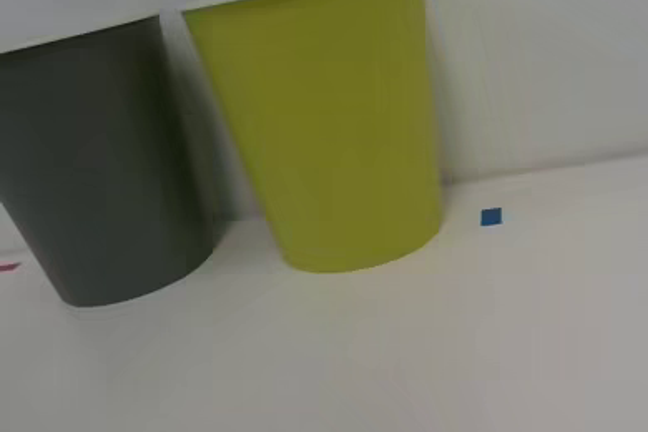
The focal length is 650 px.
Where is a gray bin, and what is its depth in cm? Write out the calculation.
Position in the image: (100, 176)
Edge pixels: (54, 42), (147, 293)
Size in pixels = sqrt((147 - 54)^2 + (293 - 42)^2) = 268 px
Actual size: about 22.4 cm
Depth = focal length * actual size / size in pixels = 650 * 22.4 / 268 = 54.3 cm
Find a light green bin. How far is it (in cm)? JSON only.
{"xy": [333, 127], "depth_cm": 49.0}
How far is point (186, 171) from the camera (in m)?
0.615
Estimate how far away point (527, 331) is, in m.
0.428
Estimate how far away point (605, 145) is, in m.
0.668
